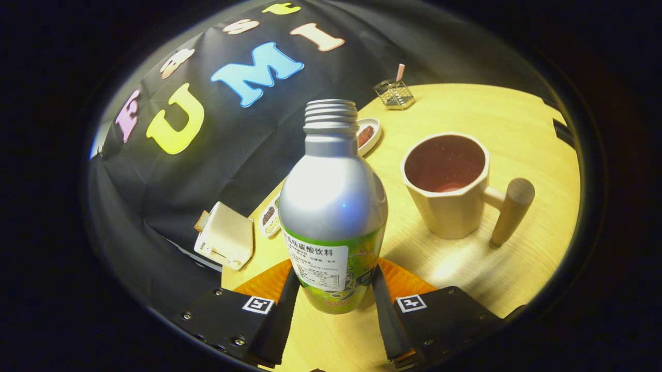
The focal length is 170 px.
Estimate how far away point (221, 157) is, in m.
0.56
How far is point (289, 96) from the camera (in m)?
0.58
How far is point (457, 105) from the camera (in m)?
0.31
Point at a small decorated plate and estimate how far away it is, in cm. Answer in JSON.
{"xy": [270, 221], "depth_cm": 44.6}
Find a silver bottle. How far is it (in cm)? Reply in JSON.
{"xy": [332, 203], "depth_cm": 7.4}
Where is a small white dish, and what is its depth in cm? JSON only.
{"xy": [371, 122], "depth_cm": 47.8}
